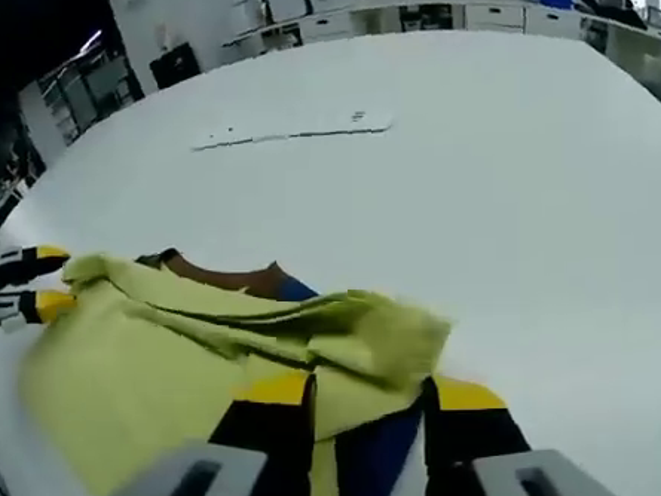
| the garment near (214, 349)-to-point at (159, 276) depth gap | 2 inches |
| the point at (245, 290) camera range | 8 inches |
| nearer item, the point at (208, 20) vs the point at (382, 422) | the point at (382, 422) |
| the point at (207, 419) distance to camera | 5 inches |
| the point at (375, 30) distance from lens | 84 inches |
